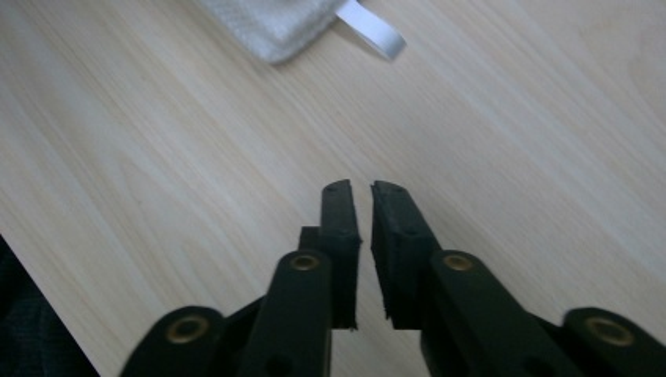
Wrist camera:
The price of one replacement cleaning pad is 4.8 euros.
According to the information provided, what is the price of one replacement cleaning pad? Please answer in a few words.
4.8 euros
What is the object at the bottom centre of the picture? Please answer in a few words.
A black two-fingered gripper
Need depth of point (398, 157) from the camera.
140 millimeters
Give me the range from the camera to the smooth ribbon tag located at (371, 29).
144 millimeters
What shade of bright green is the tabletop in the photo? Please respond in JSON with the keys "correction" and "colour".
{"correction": "The tabletop is not bright green.", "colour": "pale beige wood grain"}
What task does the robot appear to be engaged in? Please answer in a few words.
Possibly approaching an item on a table
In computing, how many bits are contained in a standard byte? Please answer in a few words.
Eight bits
